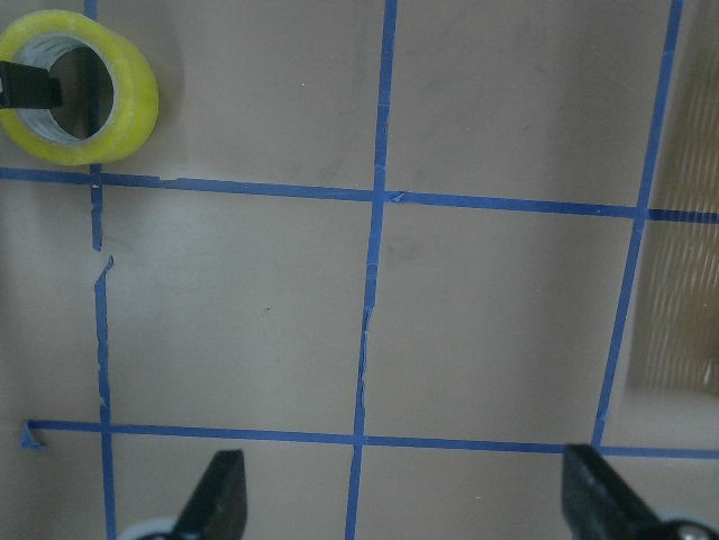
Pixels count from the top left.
How far is it from pixel (382,176) over to pixel (464,32)? Report lengths in inches. Format: JSON

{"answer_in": 5.3}

What distance is there between pixel (296,286) and pixel (481,404)? Report lengths in inches. Format: JSON

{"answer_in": 8.4}

Could you tell me how far apart pixel (207,451) and pixel (581,392) really are? Report lengths in inches. Format: JSON

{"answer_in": 14.6}

distance from camera to pixel (464,32)? Report lengths in inches. Format: JSON

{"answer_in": 16.9}

please estimate depth for pixel (581,392)
Report lengths in inches. Format: JSON

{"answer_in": 20.1}

Is the separation between pixel (296,286) and the camera under 35in? Format: JSON

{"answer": true}

Give me the depth of pixel (207,451). Report lengths in inches. Format: JSON

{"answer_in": 20.2}

